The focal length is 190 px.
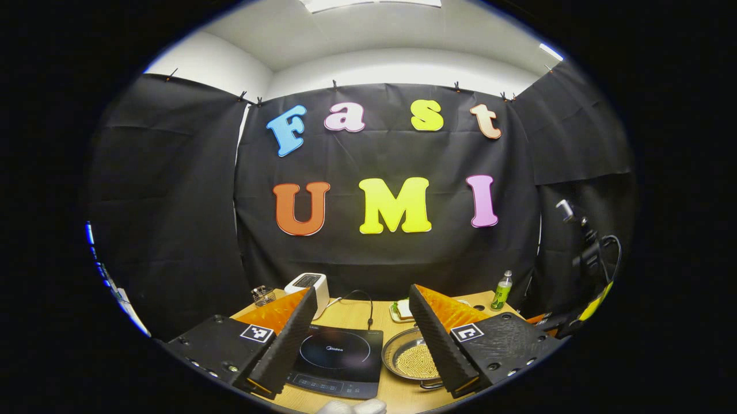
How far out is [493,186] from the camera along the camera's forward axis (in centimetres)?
76.9

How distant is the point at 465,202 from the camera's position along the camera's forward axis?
2.587ft

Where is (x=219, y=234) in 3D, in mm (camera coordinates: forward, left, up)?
(728, 769, -144)

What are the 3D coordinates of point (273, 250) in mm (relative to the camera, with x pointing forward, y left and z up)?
(855, 488, -244)

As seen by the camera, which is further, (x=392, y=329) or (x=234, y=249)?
(x=234, y=249)

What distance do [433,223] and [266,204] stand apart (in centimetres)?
84.5

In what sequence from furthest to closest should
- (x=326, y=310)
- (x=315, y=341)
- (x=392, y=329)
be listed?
(x=326, y=310) > (x=392, y=329) > (x=315, y=341)

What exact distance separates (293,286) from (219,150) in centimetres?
89.0

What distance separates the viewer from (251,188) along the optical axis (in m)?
0.880

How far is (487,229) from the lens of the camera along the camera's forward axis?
77.2 cm

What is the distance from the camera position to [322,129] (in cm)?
86.9

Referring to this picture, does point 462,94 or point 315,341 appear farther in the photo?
point 462,94

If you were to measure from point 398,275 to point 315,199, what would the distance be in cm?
56.9

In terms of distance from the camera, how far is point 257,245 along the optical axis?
86.6 centimetres

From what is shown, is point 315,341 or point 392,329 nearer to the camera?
point 315,341

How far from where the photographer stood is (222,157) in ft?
2.458

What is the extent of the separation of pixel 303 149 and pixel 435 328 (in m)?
0.974

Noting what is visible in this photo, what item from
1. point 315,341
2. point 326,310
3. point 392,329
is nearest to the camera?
point 315,341

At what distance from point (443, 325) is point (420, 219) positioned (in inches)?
30.33

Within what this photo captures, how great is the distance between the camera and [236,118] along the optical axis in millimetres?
793

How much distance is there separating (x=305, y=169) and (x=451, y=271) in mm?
918

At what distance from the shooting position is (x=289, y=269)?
33.30 inches

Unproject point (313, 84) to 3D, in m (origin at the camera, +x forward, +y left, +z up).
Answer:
(0.931, 0.362, 0.968)
